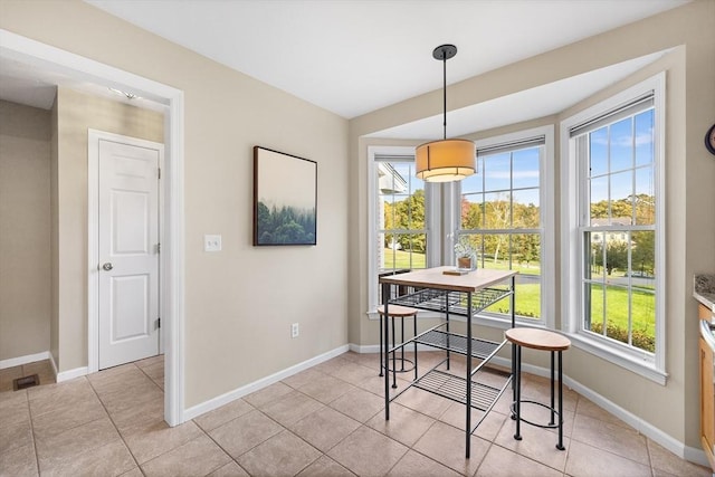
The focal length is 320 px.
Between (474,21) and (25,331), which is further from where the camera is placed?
(25,331)

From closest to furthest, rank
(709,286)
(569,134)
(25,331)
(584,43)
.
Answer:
(709,286) < (584,43) < (569,134) < (25,331)

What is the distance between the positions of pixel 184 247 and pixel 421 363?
2.40 metres

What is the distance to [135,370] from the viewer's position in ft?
10.3

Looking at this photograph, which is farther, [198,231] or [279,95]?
[279,95]

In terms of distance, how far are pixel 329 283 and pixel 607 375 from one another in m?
2.45

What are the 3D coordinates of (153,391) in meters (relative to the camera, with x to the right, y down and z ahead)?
(-1.70, 1.28, 2.71)

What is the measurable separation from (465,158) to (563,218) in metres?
1.47

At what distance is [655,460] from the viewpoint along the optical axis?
6.03ft

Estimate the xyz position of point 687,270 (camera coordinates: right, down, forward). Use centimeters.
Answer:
(189, 19, 186)

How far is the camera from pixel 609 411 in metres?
2.33

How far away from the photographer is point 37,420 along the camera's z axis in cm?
227

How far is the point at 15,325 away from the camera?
324 cm

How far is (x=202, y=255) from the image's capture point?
239cm

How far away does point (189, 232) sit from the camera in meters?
2.31

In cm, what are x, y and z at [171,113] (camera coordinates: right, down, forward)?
(-128, -86, 223)

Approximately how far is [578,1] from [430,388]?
110 inches

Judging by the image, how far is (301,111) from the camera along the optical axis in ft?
10.3

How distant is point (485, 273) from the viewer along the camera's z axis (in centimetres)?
246

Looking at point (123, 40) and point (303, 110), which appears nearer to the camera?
point (123, 40)

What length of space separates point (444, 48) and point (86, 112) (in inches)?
127

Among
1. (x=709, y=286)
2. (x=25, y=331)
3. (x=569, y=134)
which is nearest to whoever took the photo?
(x=709, y=286)

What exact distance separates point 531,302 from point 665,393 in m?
1.21
